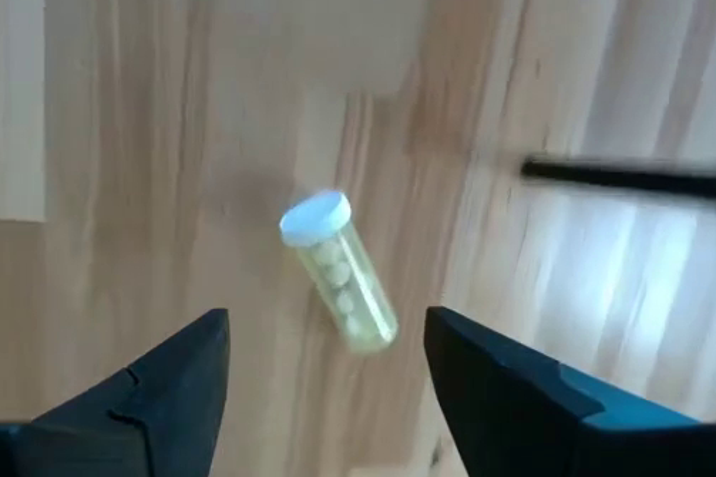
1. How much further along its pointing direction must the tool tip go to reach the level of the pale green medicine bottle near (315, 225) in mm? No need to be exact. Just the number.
72
